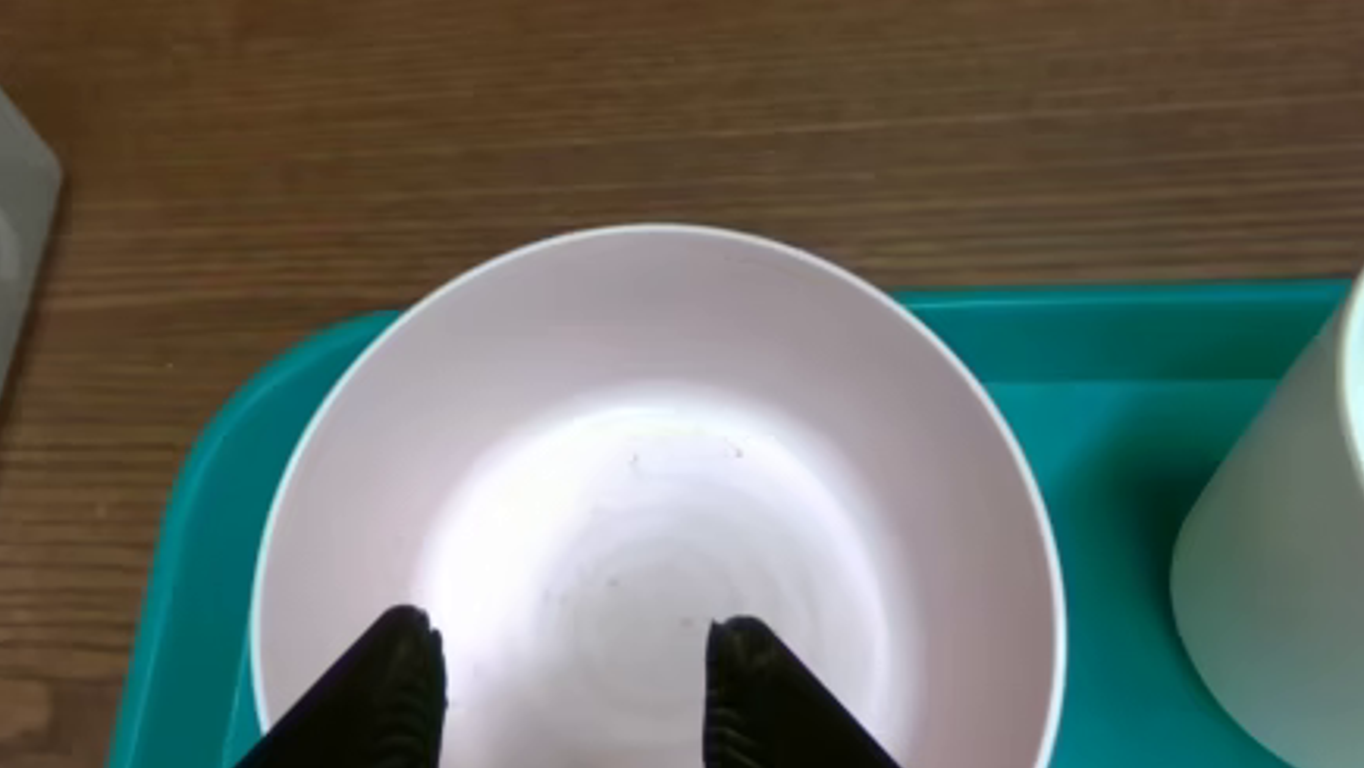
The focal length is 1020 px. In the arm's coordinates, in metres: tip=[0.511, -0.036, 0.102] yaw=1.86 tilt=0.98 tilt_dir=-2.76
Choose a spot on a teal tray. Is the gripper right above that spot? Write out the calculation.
Teal tray: at (1127, 371)
Where the gripper would land: (641, 755)
Gap right in the image ≈ 0.096 m
Gap up in the image ≈ 0.068 m
Image right, in the arm's axes = (cos(yaw), sin(yaw)) = (cos(1.86), sin(1.86)) = (-0.285, 0.958)
Image up, in the arm's axes = (-sin(yaw), cos(yaw)) = (-0.958, -0.285)
Move = gap right × image right + gap up × image up = 0.096 × (-0.285, 0.958) + 0.068 × (-0.958, -0.285) = (-0.093, 0.073) m
Goal = tip + move = (0.511, -0.036) + (-0.093, 0.073) = (0.418, 0.037) m
Length of the move = √((-0.093)² + 0.073²) = 0.118 m
Lined up (within 0.02 m)? 0.118 ≥ 0.02, so no
